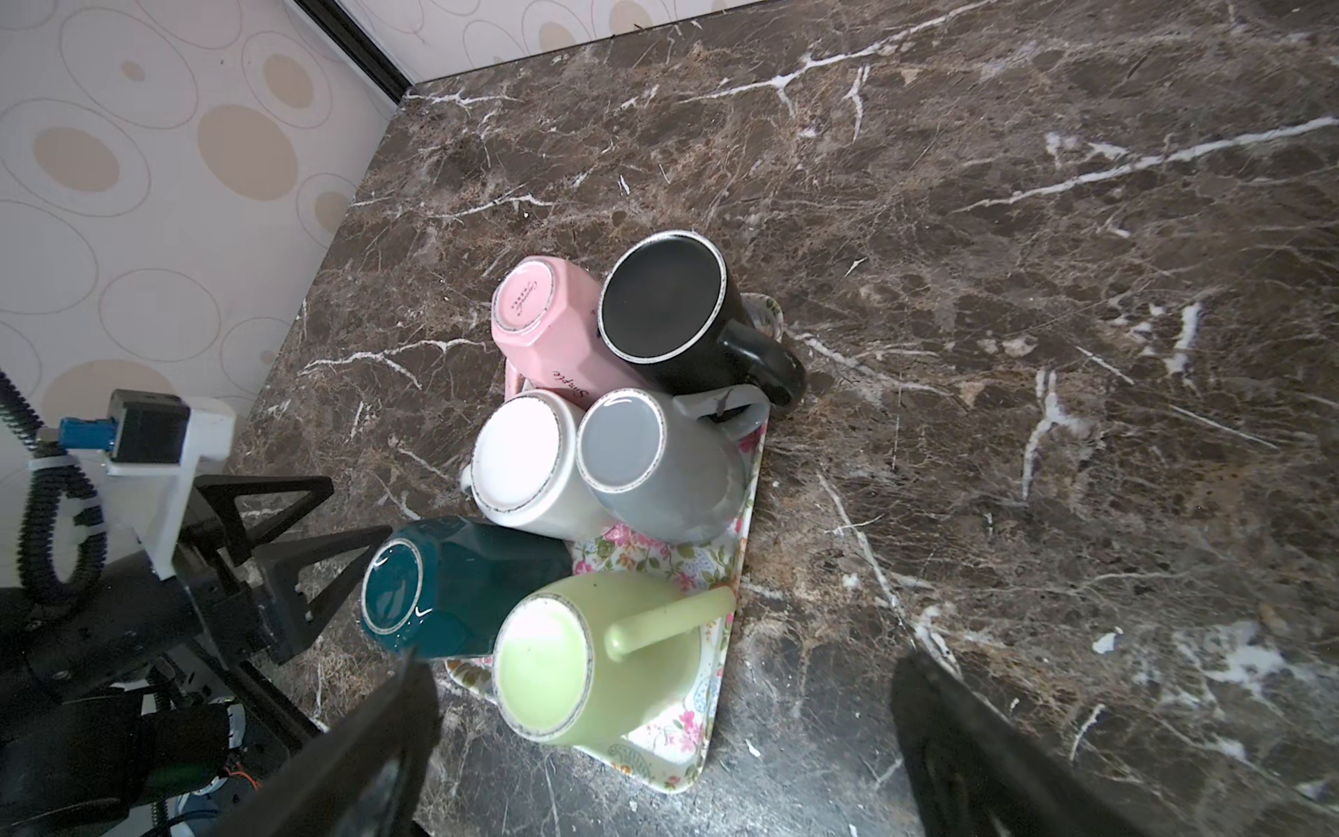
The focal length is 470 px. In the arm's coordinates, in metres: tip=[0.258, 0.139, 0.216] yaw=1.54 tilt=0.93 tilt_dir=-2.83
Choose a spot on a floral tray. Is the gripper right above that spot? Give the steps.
Floral tray: pixel (674, 761)
Spot straight below the gripper: (811, 639)
Gap right in the picture ≈ -0.085 m
Gap up in the picture ≈ -0.063 m
Picture right, in the arm's axes = (cos(yaw), sin(yaw)) = (cos(1.54), sin(1.54)) = (0.031, 1.000)
Picture up, in the arm's axes = (-sin(yaw), cos(yaw)) = (-1.000, 0.031)
Move = gap right * picture right + gap up * picture up = -0.085 * (0.031, 1.000) + (-0.063) * (-1.000, 0.031) = (0.060, -0.087) m
New position = tip + move = (0.258, 0.139) + (0.060, -0.087) = (0.318, 0.052) m
Distance to move = sqrt(0.060^2 + (-0.087)^2) = 0.106 m
Lined up (within 0.02 m)? 0.106 >= 0.02, so no
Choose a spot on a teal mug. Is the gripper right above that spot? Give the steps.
Teal mug: pixel (448, 586)
Spot straight below the gripper: (811, 639)
Gap right in the picture ≈ -0.175 m
Gap up in the picture ≈ 0.027 m
Picture right, in the arm's axes = (cos(yaw), sin(yaw)) = (cos(1.54), sin(1.54)) = (0.031, 1.000)
Picture up, in the arm's axes = (-sin(yaw), cos(yaw)) = (-1.000, 0.031)
Move = gap right * picture right + gap up * picture up = -0.175 * (0.031, 1.000) + 0.027 * (-1.000, 0.031) = (-0.032, -0.174) m
New position = tip + move = (0.258, 0.139) + (-0.032, -0.174) = (0.226, -0.035) m
Distance to move = sqrt((-0.032)^2 + (-0.174)^2) = 0.177 m
Lined up (within 0.02 m)? 0.177 >= 0.02, so no
